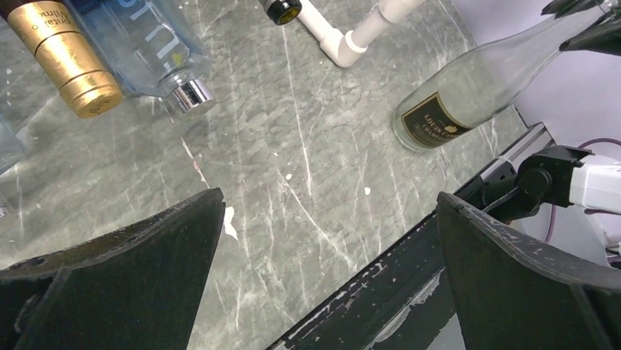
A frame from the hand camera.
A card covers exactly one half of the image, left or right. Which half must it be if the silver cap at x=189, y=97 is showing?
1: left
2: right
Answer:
2
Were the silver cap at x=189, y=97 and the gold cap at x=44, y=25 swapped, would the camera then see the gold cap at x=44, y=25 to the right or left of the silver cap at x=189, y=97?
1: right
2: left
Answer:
1
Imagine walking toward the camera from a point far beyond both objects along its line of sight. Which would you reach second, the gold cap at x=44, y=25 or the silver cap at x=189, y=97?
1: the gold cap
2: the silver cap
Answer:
1
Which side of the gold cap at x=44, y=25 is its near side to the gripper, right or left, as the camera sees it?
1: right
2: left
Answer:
1
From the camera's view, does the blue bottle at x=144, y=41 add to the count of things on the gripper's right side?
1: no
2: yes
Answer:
1
